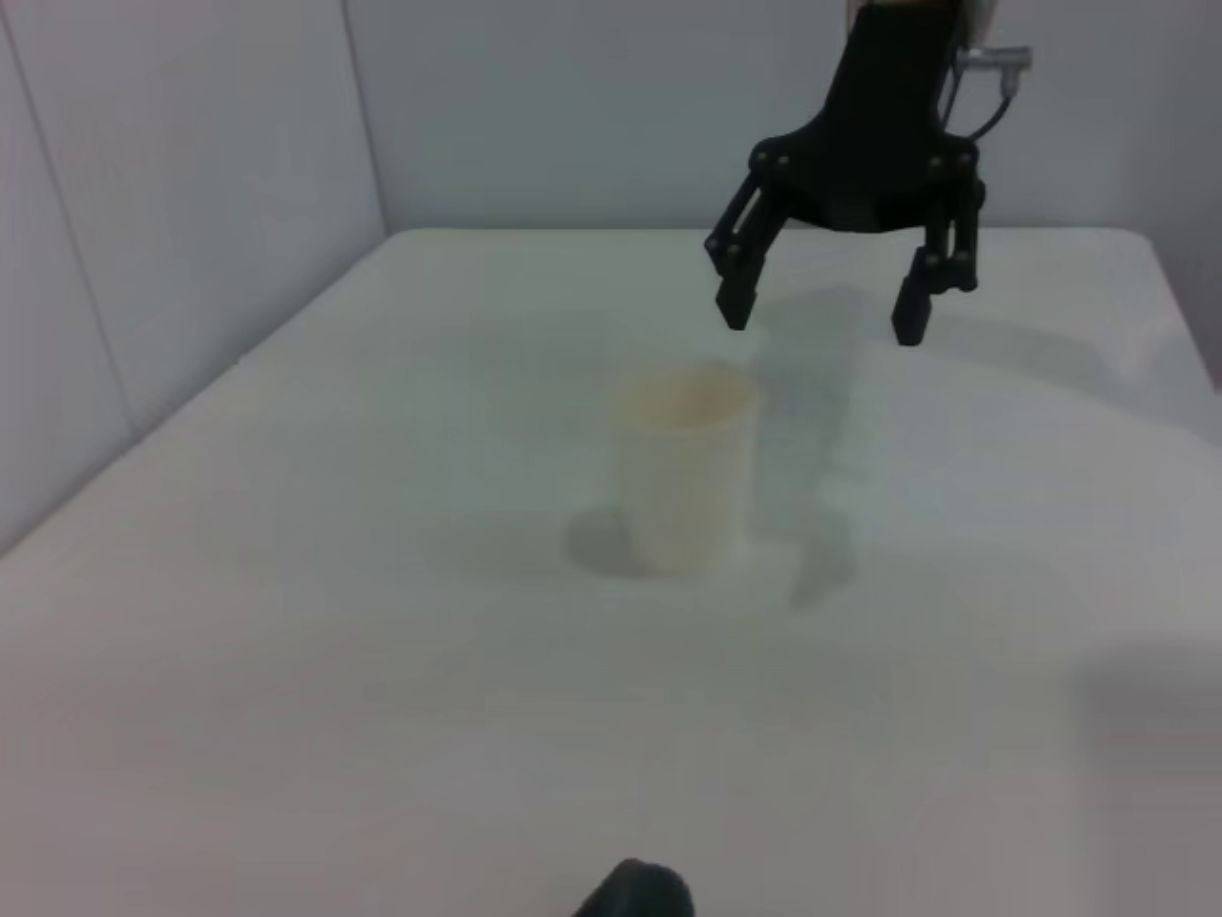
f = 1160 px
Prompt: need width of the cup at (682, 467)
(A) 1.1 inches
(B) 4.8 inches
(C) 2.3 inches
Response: (C) 2.3 inches

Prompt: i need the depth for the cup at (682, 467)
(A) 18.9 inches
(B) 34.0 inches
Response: (A) 18.9 inches

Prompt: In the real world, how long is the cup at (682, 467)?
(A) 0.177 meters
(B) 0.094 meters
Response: (B) 0.094 meters

